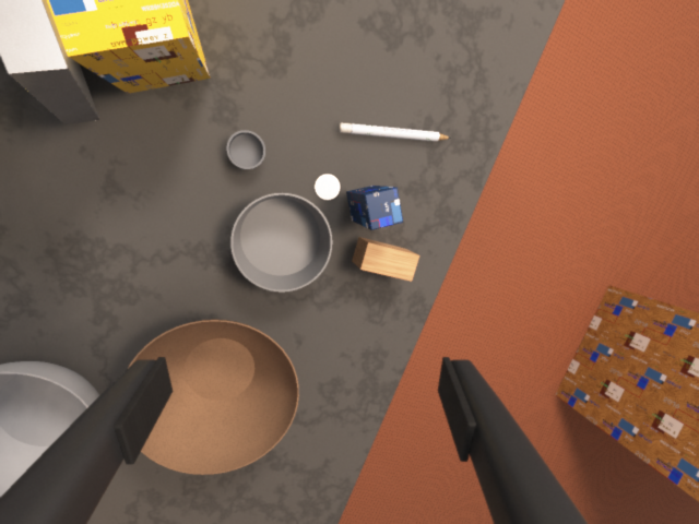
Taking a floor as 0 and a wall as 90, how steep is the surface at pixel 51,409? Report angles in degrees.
0 degrees.
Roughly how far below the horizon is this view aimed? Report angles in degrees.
72 degrees.
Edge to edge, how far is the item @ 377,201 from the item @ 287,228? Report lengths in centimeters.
2.9 cm.
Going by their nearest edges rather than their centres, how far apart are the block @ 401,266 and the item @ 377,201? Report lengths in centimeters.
1.8 cm.
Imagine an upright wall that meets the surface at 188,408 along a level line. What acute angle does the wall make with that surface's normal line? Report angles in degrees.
48 degrees.
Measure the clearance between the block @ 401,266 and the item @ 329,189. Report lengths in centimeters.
4.8 cm.
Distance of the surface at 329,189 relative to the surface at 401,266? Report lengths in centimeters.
10.5 cm.
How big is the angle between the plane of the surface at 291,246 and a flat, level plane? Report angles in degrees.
0 degrees.
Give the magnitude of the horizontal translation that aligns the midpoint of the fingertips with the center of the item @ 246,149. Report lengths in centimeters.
9.1 cm.
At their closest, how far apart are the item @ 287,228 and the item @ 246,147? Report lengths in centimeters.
2.8 cm.
